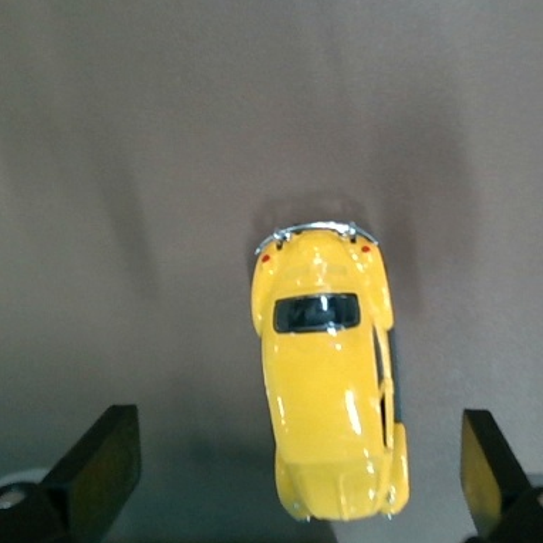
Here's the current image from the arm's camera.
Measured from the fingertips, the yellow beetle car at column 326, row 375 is 0.6 in away.
